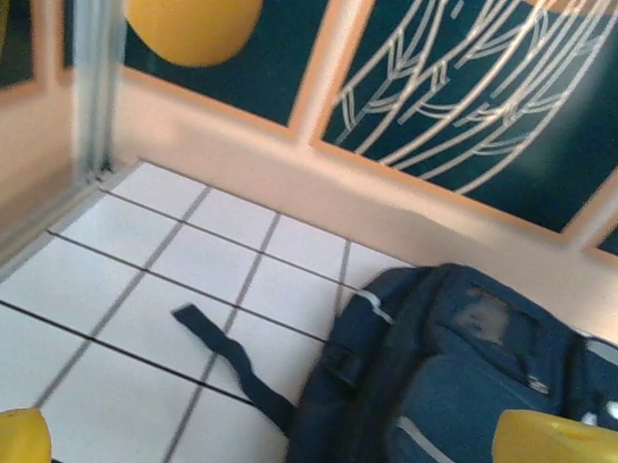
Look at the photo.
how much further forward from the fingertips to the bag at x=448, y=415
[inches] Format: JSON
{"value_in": 6}

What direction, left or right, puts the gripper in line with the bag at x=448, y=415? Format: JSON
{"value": "right"}

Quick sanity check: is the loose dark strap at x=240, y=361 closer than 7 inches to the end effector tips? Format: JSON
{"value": false}

